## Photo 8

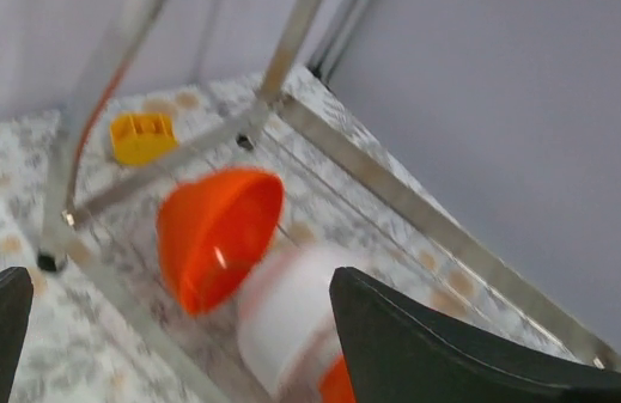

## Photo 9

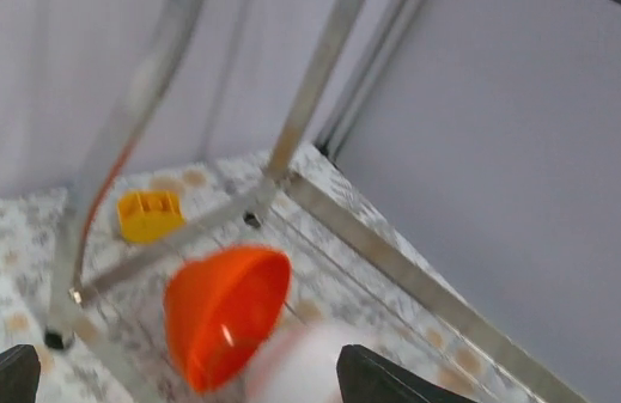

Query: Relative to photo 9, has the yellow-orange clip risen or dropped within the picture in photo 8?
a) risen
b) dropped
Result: a
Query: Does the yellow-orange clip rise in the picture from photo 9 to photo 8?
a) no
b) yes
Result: b
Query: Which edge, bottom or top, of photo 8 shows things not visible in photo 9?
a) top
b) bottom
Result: b
